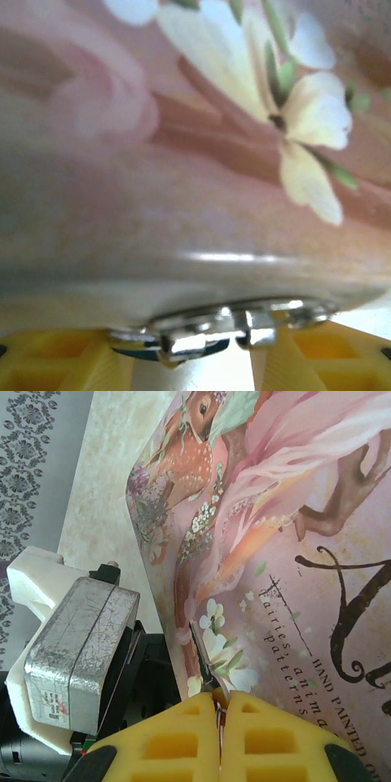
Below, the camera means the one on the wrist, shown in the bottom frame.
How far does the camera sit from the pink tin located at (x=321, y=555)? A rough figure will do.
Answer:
The camera is 8 centimeters from the pink tin located at (x=321, y=555).
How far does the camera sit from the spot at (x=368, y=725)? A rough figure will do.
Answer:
The camera is 7 centimeters from the spot at (x=368, y=725).
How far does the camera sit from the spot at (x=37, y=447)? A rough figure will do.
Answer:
The camera is 58 centimeters from the spot at (x=37, y=447).
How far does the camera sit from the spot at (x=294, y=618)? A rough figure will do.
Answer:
The camera is 9 centimeters from the spot at (x=294, y=618).
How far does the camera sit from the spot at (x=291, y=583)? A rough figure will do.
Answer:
The camera is 9 centimeters from the spot at (x=291, y=583).
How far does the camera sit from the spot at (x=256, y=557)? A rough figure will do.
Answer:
The camera is 10 centimeters from the spot at (x=256, y=557).
